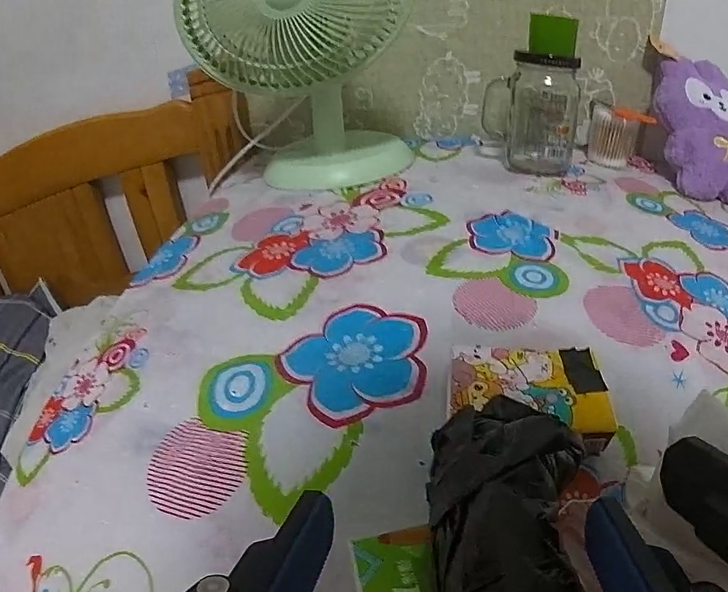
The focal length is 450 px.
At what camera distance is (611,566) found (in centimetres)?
7.4

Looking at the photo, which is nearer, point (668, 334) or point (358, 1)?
point (668, 334)

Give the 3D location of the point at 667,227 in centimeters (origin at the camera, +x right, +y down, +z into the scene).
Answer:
(28.5, -8.0, 36.2)

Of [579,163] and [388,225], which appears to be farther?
[579,163]

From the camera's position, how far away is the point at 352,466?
19.2 centimetres

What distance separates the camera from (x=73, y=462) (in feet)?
0.69

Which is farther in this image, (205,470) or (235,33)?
(235,33)

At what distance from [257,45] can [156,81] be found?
0.34 m

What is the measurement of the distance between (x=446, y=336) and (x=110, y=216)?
0.71m

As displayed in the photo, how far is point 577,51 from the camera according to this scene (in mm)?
494

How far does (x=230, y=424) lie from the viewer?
22.1 centimetres

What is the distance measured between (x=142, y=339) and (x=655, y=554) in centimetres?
31.3

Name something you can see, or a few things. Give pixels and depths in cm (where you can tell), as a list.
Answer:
- crumpled black plastic bag (503,529): 10.2 cm
- glass jar (543,112)
- wooden headboard (72,214)
- purple plush (708,134): 40.0 cm
- flowered table (379,251): 34.6 cm
- green fan (298,17): 32.9 cm

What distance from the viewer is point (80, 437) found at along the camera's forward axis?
224 millimetres

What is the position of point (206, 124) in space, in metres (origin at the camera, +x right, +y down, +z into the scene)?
(-0.227, -0.245, 0.577)

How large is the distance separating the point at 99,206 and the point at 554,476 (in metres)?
0.81

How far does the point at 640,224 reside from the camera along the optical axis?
0.36 metres

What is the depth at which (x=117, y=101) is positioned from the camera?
59.5cm
